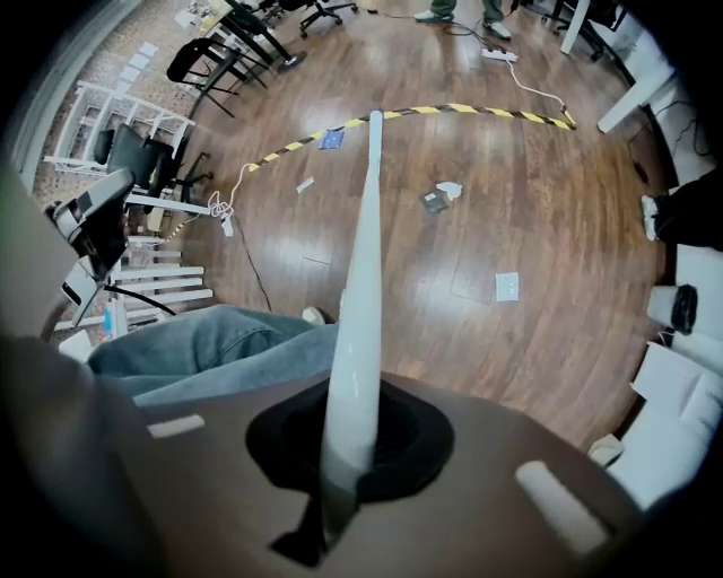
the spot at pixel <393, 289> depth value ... 663 millimetres
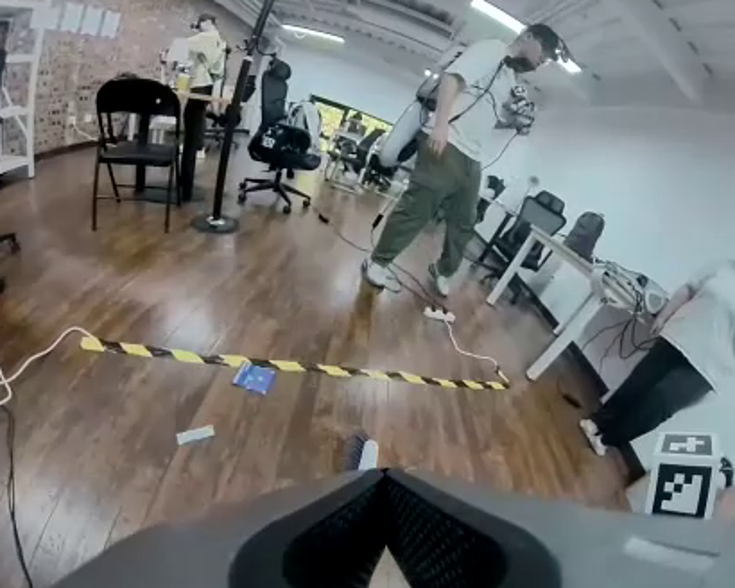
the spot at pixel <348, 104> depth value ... 5426 millimetres
